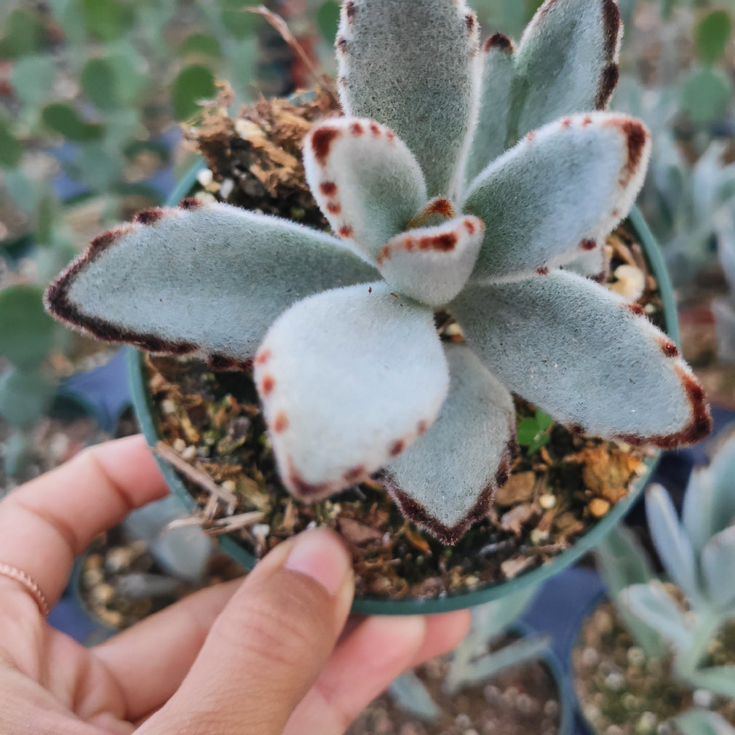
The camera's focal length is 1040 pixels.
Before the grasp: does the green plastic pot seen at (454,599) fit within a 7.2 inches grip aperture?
Yes
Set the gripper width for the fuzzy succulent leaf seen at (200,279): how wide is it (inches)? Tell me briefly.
Close to 1.1 inches.
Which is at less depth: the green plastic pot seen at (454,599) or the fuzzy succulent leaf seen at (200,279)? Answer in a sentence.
The fuzzy succulent leaf is in front.
